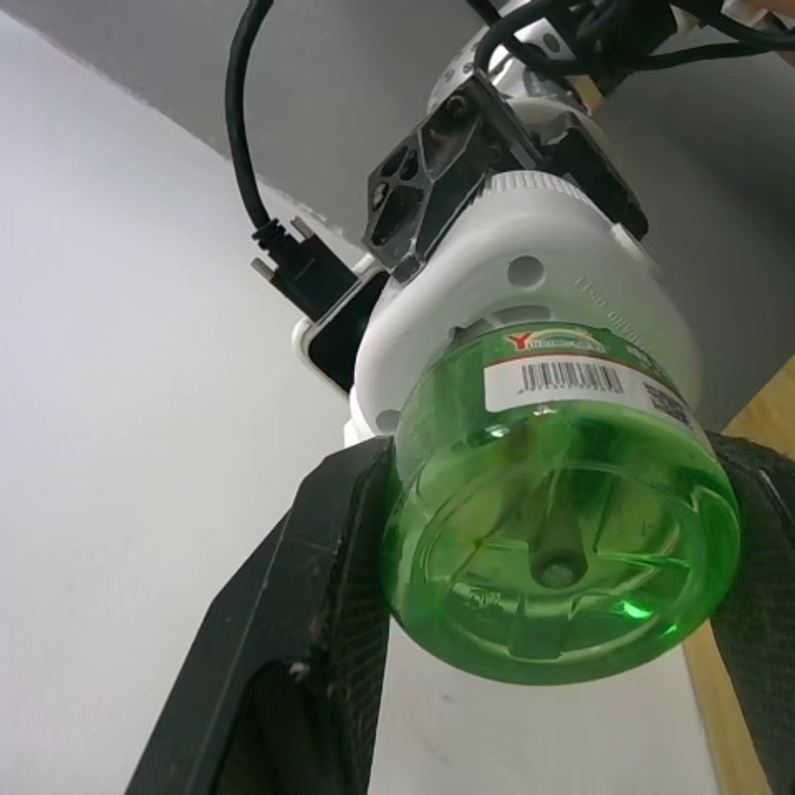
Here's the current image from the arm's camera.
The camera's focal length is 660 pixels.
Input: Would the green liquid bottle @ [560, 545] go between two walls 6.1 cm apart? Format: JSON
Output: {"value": true}
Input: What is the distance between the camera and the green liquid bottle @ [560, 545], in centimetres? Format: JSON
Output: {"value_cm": 7.6}
